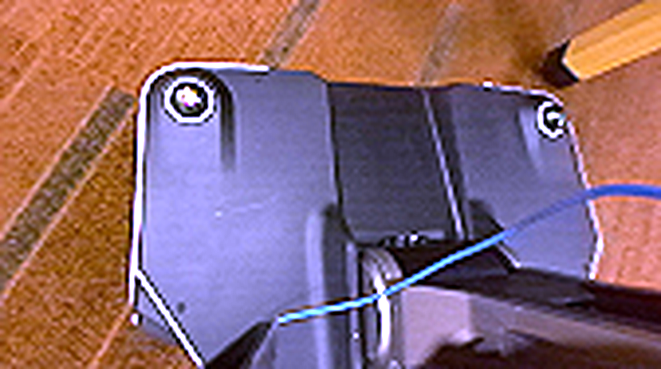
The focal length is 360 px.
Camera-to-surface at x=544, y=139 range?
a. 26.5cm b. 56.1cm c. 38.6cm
b.
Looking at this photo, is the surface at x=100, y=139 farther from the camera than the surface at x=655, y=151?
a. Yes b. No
b.
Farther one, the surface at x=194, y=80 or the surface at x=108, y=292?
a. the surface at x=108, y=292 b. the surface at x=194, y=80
a.
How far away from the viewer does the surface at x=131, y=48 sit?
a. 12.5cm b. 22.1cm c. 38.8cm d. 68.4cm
d.
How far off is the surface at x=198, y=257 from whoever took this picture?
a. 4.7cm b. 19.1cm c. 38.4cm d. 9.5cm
c.
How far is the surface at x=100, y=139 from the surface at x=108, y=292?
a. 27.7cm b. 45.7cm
a.
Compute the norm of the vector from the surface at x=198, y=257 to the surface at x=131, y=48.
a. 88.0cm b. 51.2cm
b.
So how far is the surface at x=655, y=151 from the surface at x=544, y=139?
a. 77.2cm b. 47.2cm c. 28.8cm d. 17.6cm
a.
